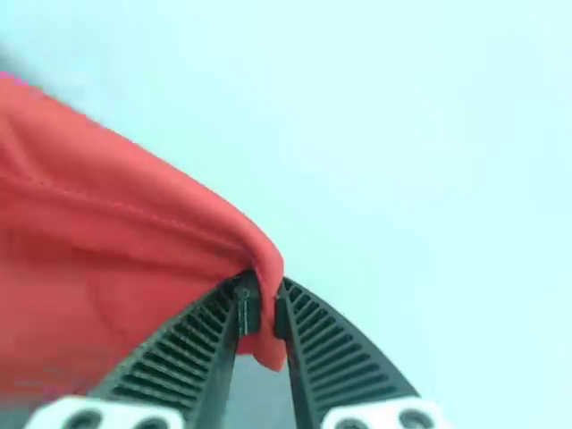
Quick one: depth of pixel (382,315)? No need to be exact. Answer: Approximately 40 cm.
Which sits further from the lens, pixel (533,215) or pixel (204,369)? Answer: Pixel (533,215).
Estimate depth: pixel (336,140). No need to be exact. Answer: Approximately 38 cm.
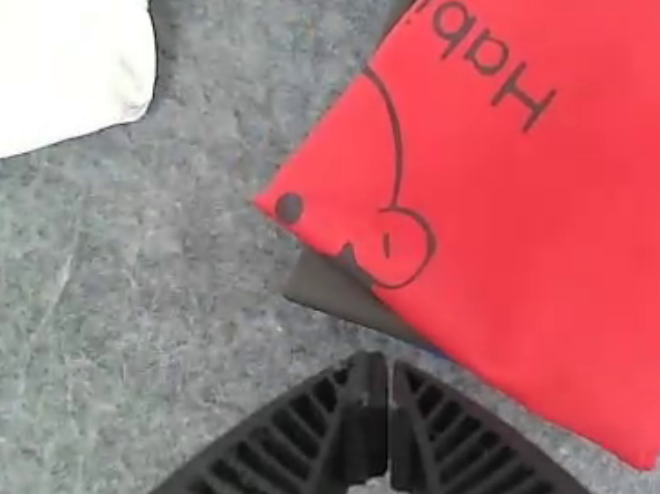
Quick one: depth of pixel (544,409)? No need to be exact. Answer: Approximately 24 cm.
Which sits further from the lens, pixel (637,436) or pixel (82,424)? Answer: Pixel (82,424).
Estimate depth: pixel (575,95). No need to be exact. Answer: Approximately 25 cm.
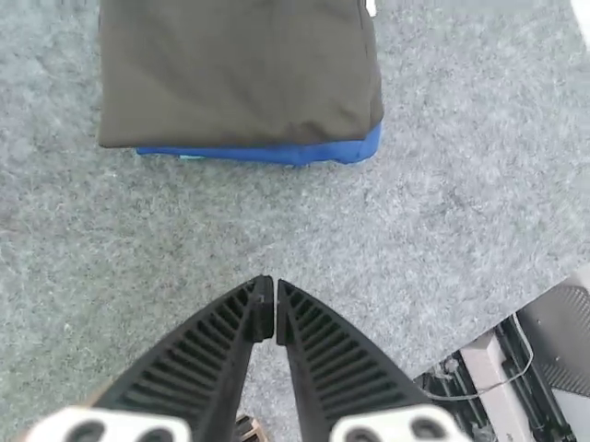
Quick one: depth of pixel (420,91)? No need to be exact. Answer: Approximately 32 cm.
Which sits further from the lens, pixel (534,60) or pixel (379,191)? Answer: Pixel (534,60).
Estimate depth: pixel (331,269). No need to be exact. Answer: Approximately 29 cm.
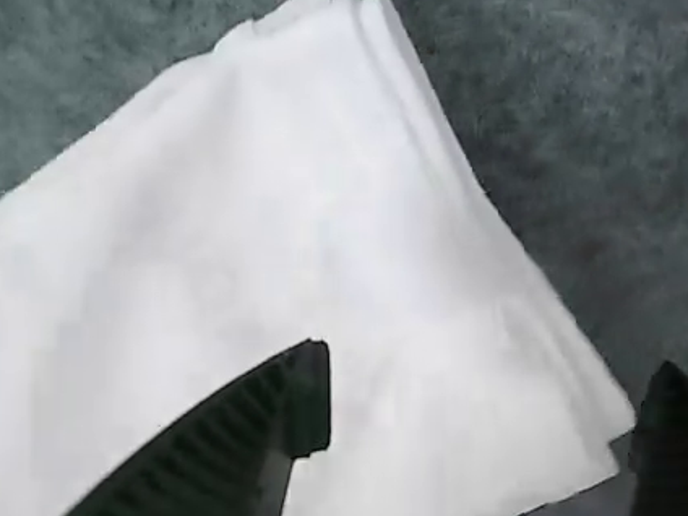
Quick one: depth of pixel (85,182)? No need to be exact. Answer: Approximately 19 cm.
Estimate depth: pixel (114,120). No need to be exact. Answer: Approximately 19 cm.
